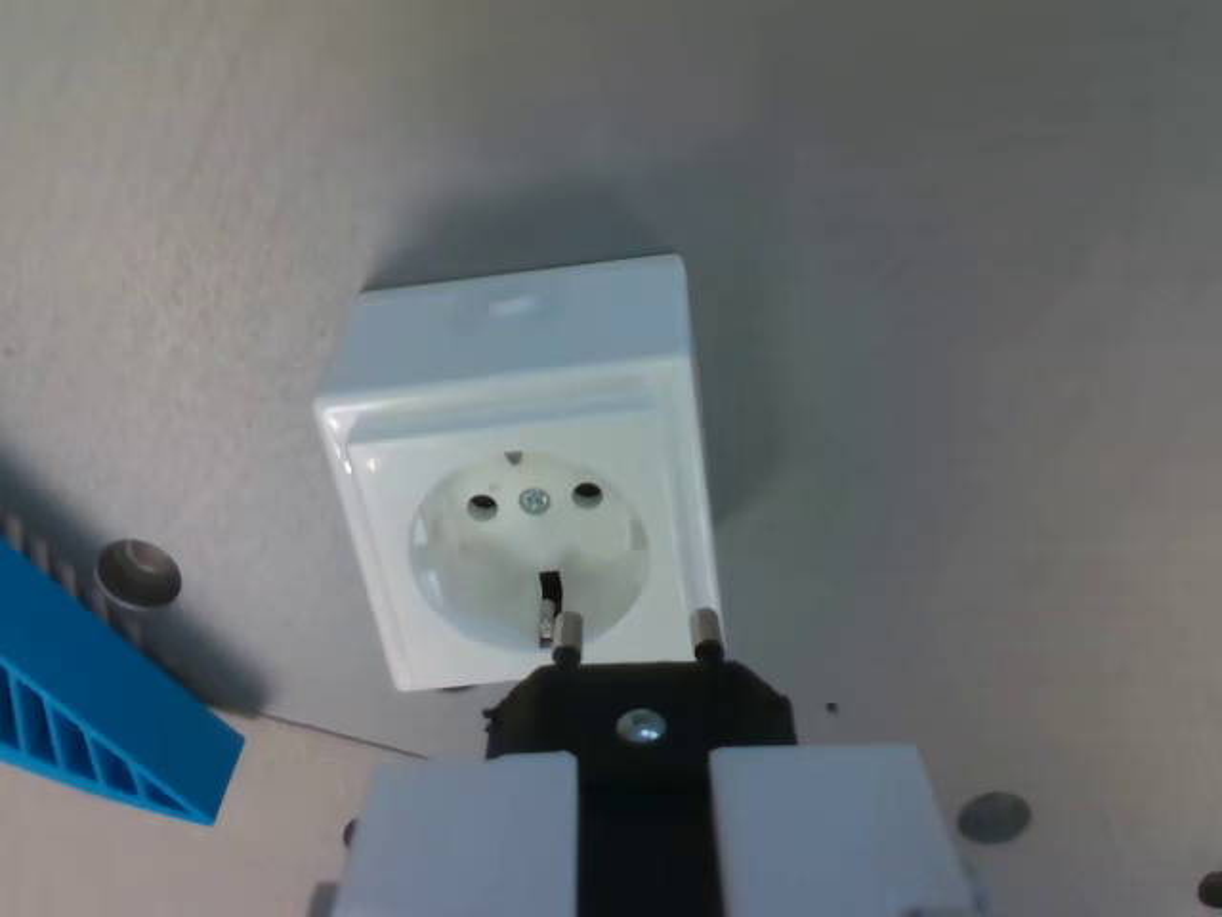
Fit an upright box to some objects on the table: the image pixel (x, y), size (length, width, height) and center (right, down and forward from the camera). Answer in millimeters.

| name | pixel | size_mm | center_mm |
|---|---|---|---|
| white power socket | [495, 444] | [59, 59, 51] | [-13, 1, 213] |

